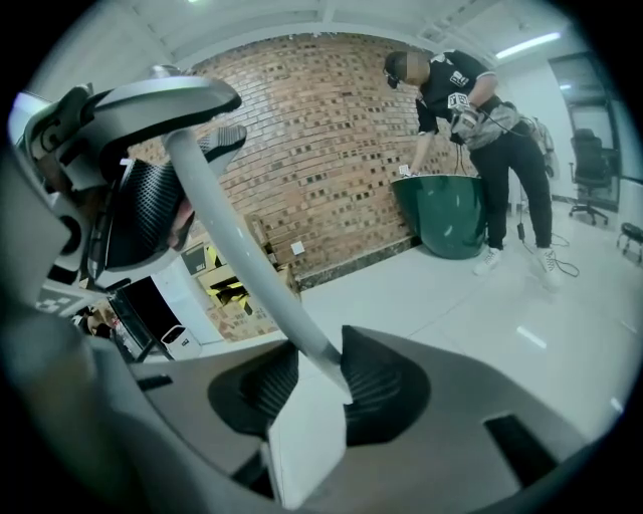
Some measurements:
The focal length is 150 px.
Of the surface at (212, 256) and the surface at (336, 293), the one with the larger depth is the surface at (336, 293).
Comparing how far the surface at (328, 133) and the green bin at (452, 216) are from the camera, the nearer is the green bin at (452, 216).
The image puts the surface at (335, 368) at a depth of 9.6 centimeters.
